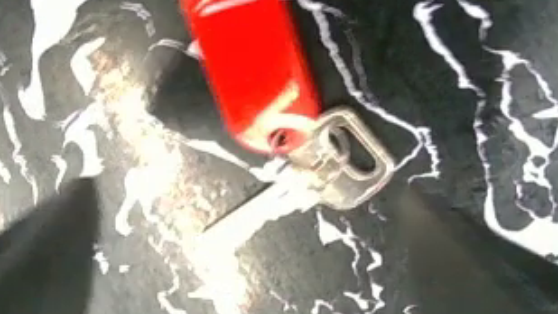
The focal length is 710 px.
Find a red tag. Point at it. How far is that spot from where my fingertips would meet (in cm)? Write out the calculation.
Where the fingertips would meet: pixel (247, 195), depth ~ 14.9 cm
Red tag: pixel (235, 9), depth ~ 15.3 cm
Forward = object depth - fingertip depth = 15.3 - 14.9 = 0.4 cm
Right of the fingertips ~ -0.3 cm
Down from the fingertips ~ -3.9 cm
Straight-line distance = sqrt(forward**2 + right**2 + down**2) = sqrt(0.4**2 + (-0.3)**2 + (-3.9)**2) = 3.9 cm
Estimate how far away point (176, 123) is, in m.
0.171
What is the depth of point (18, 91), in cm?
17.3
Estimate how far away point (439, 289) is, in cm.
11.8
